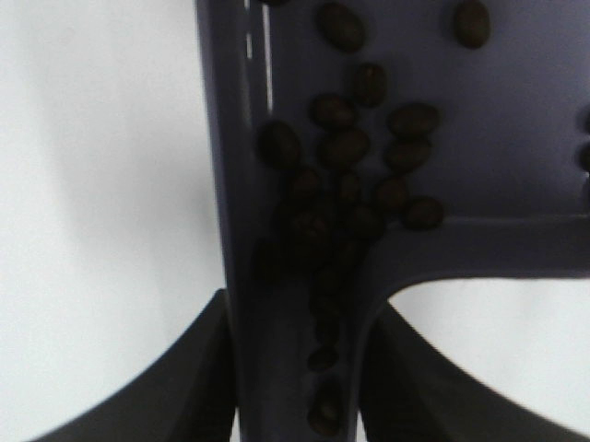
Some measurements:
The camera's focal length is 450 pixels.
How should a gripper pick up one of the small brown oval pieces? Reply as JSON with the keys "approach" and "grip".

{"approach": "come down from above onto a piece that sits apart from the pile", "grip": "close the fingertips gently on its opposite sides"}

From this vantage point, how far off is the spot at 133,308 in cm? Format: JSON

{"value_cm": 16.5}

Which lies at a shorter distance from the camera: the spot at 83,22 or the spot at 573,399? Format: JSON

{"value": "spot at 83,22"}

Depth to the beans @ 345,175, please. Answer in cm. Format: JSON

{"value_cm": 11.5}

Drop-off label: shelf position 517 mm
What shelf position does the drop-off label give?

517 mm

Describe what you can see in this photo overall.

A dark tray or container holds a scattering of small, brown, oval pieces that look like beans, and some are piled up near its corner. Two dark gripper fingers reach in from the bottom of the view. The surface around the container is pale and plain.

